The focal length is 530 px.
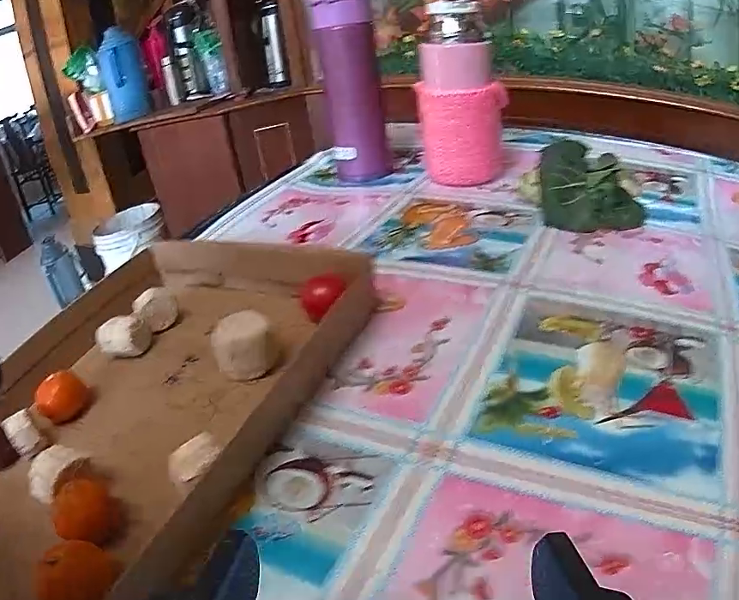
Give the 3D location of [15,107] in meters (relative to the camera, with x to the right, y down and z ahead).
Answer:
(-2.969, -1.796, 3.542)

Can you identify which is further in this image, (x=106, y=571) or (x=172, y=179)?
(x=172, y=179)

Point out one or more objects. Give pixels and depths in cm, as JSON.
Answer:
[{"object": "purple flask", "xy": [351, 85], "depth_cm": 52.1}, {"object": "green leafy vegetable", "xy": [582, 188], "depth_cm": 41.2}, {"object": "pink-sleeved flask", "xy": [459, 111], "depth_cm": 47.5}]

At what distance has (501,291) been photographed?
0.338 meters

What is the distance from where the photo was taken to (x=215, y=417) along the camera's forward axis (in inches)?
10.48

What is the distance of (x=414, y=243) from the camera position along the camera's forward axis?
1.363 ft

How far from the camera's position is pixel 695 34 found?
102.5cm

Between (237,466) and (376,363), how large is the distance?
109 millimetres

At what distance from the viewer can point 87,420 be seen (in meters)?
0.278

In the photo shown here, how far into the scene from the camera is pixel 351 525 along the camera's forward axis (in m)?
0.202

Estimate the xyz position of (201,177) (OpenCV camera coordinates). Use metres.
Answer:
(-0.551, -0.419, 1.654)

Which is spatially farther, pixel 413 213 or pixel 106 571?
pixel 413 213

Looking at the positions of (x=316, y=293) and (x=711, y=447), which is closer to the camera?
(x=711, y=447)

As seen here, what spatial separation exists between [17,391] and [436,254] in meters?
0.319

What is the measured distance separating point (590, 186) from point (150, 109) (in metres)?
1.749

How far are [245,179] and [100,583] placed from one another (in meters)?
1.557

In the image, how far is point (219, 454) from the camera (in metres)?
0.197

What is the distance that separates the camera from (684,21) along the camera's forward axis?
1.024 meters
